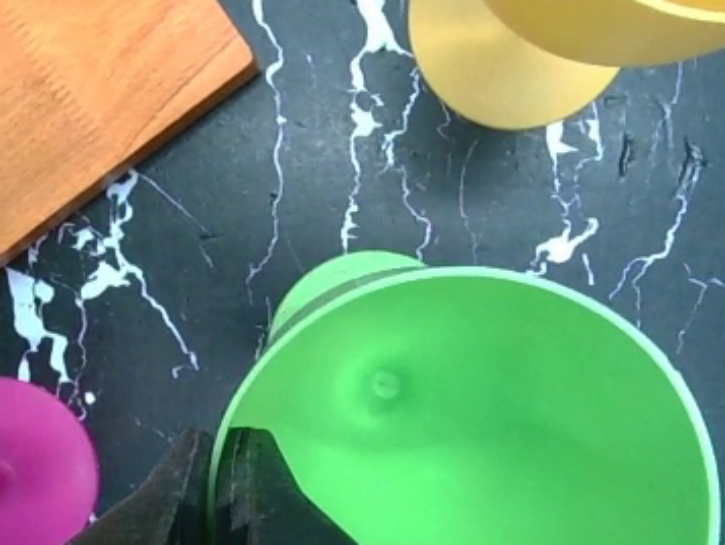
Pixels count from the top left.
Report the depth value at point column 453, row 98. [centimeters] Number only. 28.3
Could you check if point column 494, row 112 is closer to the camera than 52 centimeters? yes
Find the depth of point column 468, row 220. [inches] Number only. 11.3
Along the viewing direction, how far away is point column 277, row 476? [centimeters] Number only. 11.1
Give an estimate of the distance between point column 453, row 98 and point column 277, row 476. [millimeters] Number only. 198
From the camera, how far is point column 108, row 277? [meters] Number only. 0.286
